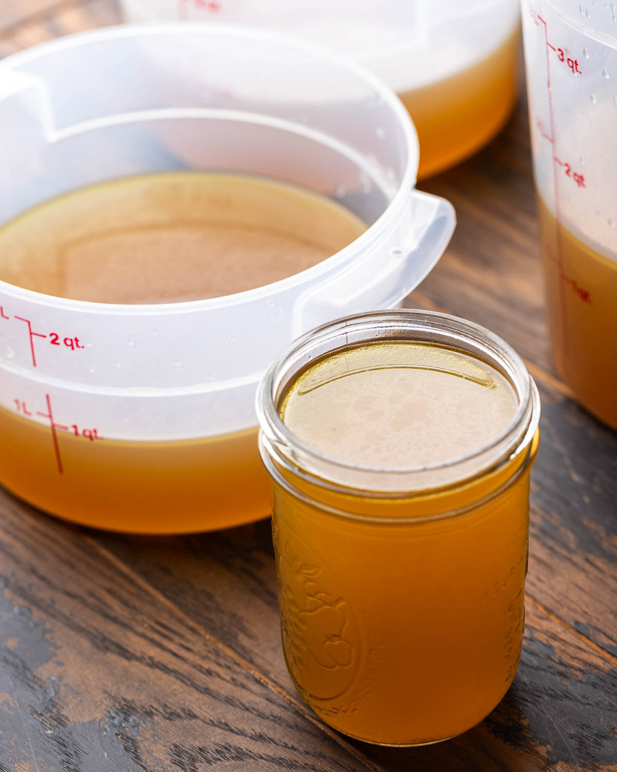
[INFO] bigger in real life the jar rim seen at (395, 332) or the glass jar: the glass jar
[INFO] the glass jar grip opening: 7.8cm
[INFO] the glass jar depth value: 46.2cm
